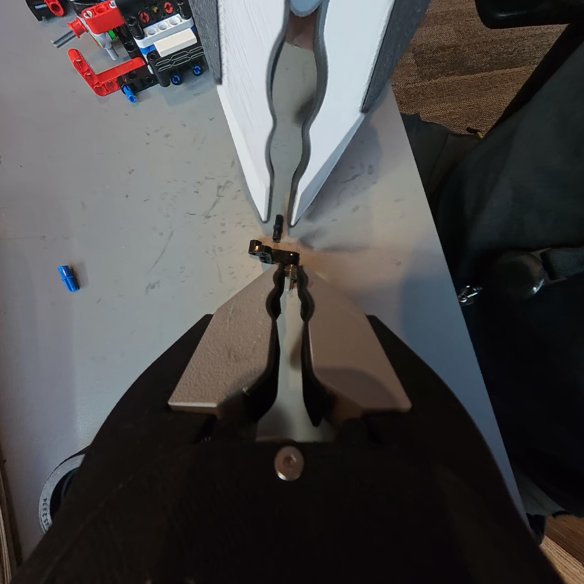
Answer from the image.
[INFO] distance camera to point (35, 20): 0.18 m
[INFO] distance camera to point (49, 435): 0.13 m
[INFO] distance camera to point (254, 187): 0.13 m
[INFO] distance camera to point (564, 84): 0.14 m
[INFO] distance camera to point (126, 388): 0.14 m
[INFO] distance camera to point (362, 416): 0.06 m
